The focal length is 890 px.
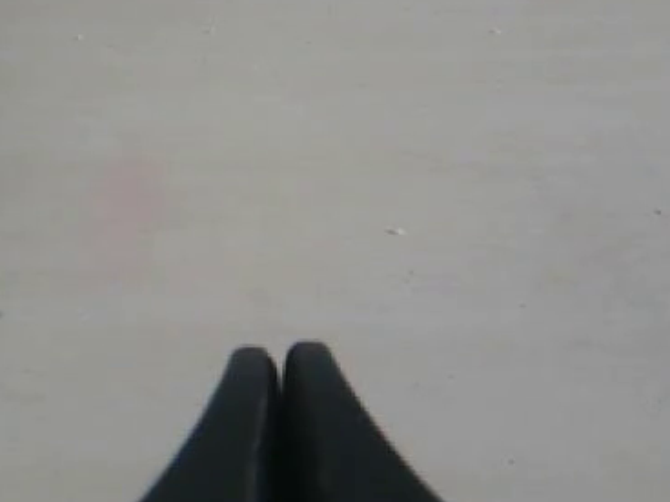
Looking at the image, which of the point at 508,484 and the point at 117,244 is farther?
the point at 117,244

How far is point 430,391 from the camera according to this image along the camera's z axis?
1.166 feet

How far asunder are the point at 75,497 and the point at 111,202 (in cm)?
16.9

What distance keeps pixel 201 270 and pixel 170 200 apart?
5.7 cm

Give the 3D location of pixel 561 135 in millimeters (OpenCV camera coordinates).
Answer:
(123, -63, 492)

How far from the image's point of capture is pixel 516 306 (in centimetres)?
39.1

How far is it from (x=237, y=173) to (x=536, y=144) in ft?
0.526

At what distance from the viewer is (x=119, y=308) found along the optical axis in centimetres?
38.8

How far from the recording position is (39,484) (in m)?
0.321

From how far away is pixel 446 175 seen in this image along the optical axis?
1.518 feet

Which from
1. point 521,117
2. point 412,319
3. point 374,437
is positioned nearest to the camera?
point 374,437

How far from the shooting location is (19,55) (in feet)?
1.855

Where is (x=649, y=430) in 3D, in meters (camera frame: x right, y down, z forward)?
(0.114, 0.064, 0.344)

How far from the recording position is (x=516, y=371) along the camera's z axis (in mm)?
363

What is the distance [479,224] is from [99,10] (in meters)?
0.338

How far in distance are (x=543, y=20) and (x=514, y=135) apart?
14.5cm

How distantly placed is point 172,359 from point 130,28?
311mm

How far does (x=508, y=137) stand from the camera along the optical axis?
1.610 ft

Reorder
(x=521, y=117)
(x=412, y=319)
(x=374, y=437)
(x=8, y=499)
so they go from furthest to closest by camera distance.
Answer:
(x=521, y=117), (x=412, y=319), (x=8, y=499), (x=374, y=437)

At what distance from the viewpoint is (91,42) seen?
580 mm

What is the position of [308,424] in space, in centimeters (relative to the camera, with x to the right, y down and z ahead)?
(-0.3, 1.8, 9.5)

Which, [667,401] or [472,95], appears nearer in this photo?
[667,401]

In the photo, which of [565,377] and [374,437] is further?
[565,377]
